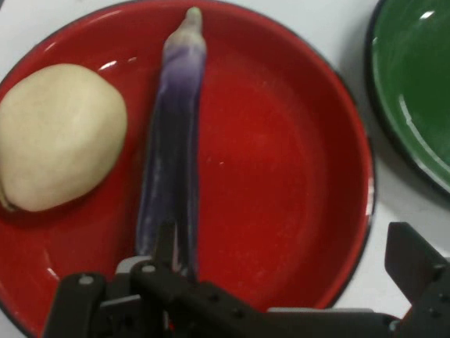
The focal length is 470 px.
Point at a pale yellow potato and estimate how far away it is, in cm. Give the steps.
Location: (55, 138)
Edges: (32, 73), (78, 197)
Apparent span = √((78 - 32)² + (197 - 73)²) = 132 px
True span ≈ 7.8 cm
Depth = focal length · true span / apparent span = 470 · 7.8 / 132 = 27.8 cm
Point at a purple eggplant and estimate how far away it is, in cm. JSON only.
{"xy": [173, 151], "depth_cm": 27.7}
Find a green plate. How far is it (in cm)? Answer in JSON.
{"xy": [419, 65], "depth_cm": 33.2}
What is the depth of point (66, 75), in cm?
27.3
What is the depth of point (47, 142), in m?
0.257
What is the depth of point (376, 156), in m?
0.312
